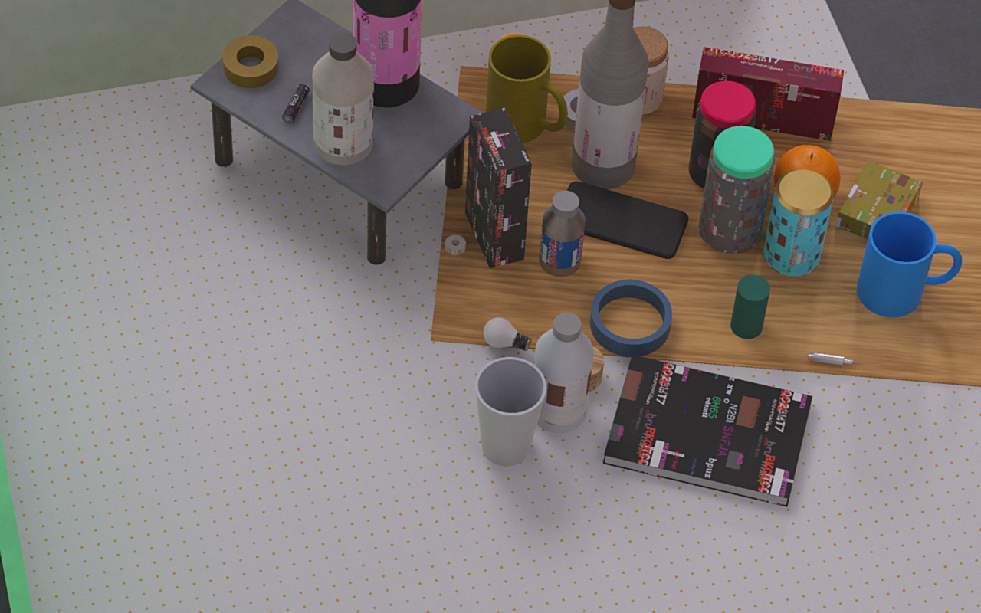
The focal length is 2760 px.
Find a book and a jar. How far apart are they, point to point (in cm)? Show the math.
Book: at (708, 430), depth ≈ 303.5 cm
Jar: at (736, 190), depth ≈ 310.4 cm
Offset across the image ≈ 26.9 cm
Depth offset = 310.4 − 303.5 = 6.9 cm
Straight-line distance = √(offset across the image² + depth offset²) = √(26.9² + 6.9²) = 27.8 cm
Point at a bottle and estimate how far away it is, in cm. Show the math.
Location: (562, 235)
Edges: (541, 231), (583, 235)
Span in pixels = √((583 − 541)² + (235 − 231)²) = 42 px
Actual span ≈ 4.8 cm
Depth = focal length × actual span ÷ span in pixels = 2760 × 4.8 ÷ 42 = 315.4 cm
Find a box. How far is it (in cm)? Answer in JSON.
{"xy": [877, 198], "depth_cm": 322.7}
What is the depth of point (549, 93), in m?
3.341
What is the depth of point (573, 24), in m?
3.413
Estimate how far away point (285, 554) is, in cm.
293.8
